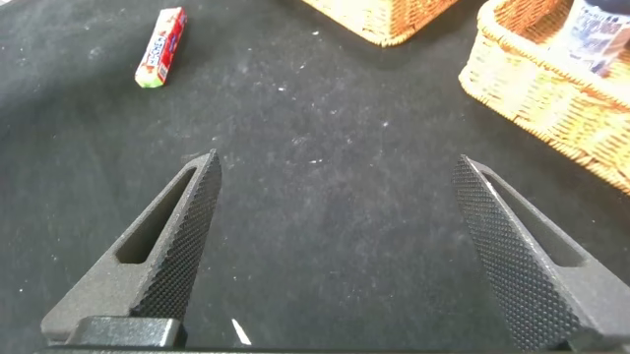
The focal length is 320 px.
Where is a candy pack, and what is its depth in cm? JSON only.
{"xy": [160, 46], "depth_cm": 37.7}
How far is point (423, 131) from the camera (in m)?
0.28
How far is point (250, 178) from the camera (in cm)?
28.7
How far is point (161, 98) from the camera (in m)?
0.36
